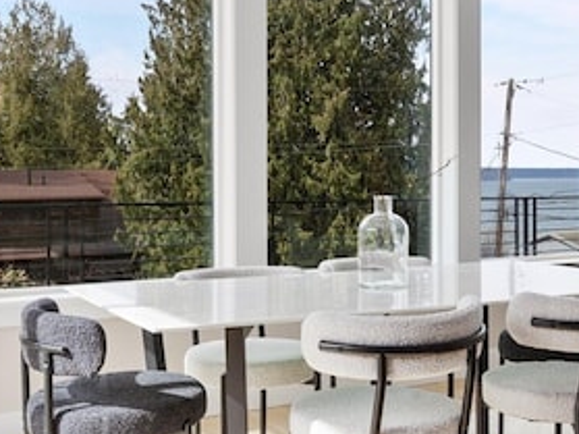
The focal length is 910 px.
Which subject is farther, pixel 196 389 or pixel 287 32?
pixel 287 32

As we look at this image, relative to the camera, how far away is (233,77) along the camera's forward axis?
4279 millimetres

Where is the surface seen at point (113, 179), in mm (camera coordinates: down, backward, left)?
(-166, -4103, 772)

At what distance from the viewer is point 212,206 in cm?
434

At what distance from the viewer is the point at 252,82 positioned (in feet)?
14.1

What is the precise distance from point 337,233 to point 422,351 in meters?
2.45

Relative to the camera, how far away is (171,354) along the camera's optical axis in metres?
4.09

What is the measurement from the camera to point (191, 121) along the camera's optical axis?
14.1 feet

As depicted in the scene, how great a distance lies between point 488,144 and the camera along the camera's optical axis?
203 inches

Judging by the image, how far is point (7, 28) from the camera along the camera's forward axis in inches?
154

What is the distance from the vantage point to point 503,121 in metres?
5.23

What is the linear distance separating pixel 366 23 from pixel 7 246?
2089 mm

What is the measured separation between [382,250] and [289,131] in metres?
1.47

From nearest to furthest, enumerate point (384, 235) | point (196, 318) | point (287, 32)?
point (196, 318)
point (384, 235)
point (287, 32)

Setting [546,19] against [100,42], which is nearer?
[100,42]

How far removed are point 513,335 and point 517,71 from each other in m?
3.03

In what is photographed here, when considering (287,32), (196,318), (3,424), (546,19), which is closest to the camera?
(196,318)

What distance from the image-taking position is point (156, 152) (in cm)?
420

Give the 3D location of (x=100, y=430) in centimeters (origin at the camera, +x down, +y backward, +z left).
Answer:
(55, -240, 48)

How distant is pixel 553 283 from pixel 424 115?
1.97 metres

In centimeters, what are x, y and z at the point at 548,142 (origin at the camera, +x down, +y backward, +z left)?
(-45, -541, -158)

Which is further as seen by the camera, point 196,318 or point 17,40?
point 17,40

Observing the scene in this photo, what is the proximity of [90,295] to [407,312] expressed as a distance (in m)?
1.02
